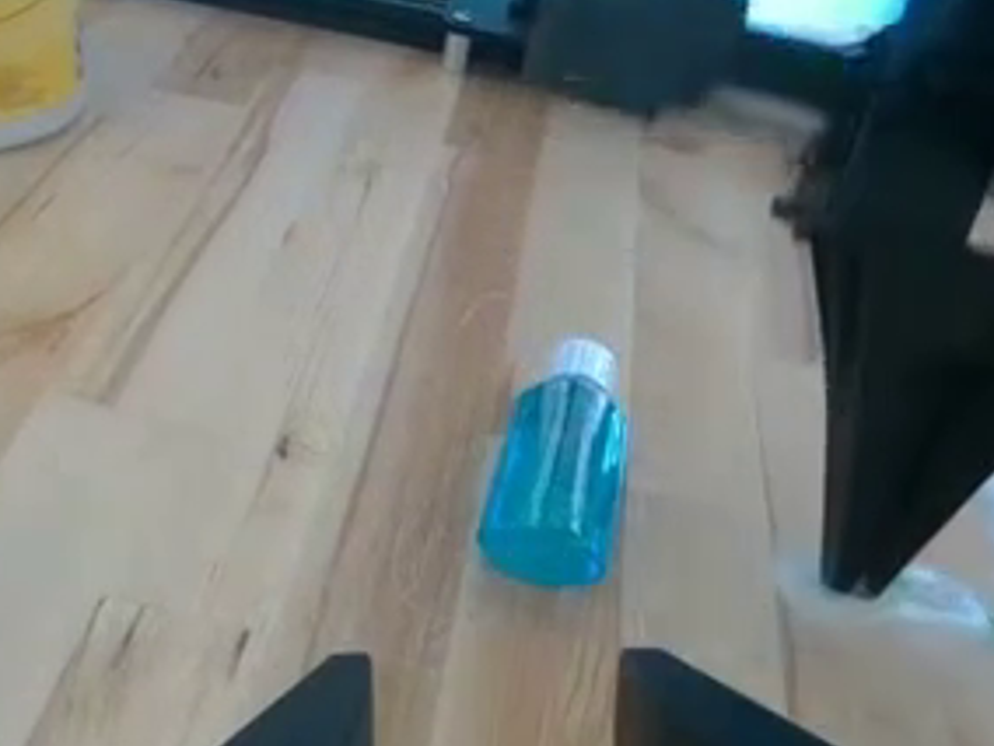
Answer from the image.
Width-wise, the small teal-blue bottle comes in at 3 cm.
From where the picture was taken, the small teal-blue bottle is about 32 cm away.
